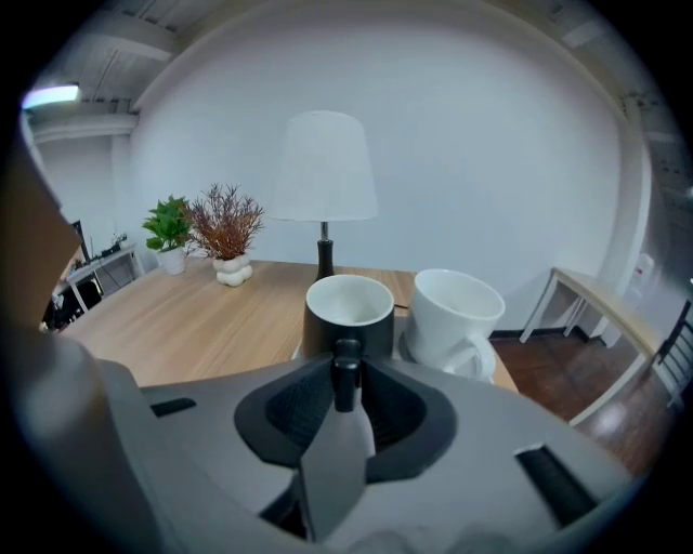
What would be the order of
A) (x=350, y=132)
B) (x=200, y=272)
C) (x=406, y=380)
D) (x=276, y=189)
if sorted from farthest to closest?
(x=200, y=272), (x=276, y=189), (x=350, y=132), (x=406, y=380)

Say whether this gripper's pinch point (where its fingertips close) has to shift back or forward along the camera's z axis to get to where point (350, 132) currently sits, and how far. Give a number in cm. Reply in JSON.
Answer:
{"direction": "forward", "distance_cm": 9.1}

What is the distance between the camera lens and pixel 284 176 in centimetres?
22.1

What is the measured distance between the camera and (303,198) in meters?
0.214

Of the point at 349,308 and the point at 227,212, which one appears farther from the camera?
the point at 227,212

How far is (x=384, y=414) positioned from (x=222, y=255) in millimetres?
493

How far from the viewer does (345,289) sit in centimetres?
14.5

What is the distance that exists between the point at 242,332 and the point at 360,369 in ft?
0.917

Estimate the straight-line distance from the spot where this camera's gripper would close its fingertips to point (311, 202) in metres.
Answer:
0.192

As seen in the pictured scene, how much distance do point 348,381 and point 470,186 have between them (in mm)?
985

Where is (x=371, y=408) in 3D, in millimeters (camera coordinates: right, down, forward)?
(16, 84, 85)

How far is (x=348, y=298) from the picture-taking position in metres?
0.147

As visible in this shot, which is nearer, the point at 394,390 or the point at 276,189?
the point at 394,390

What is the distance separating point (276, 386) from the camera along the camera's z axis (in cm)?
6.2

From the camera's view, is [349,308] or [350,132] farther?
[350,132]

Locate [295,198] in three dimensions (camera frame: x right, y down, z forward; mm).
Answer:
(-75, -110, 217)

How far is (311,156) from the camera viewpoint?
19.9 centimetres

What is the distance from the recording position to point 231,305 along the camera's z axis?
1.130ft

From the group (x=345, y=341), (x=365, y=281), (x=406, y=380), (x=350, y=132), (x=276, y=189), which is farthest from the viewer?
(x=276, y=189)

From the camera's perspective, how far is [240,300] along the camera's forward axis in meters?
0.366

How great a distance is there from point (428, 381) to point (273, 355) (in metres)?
0.245

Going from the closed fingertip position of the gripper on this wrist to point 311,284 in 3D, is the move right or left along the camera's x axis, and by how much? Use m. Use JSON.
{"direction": "left", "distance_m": 0.091}

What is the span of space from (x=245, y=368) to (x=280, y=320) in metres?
0.118

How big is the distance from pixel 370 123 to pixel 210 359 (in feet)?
3.360

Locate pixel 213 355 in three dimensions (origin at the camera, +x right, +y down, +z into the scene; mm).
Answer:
(-229, 139, 218)

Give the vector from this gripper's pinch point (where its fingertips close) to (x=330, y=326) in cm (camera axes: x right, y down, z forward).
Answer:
(-0.4, -1.8, 0.2)

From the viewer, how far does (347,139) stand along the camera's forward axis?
0.648 feet
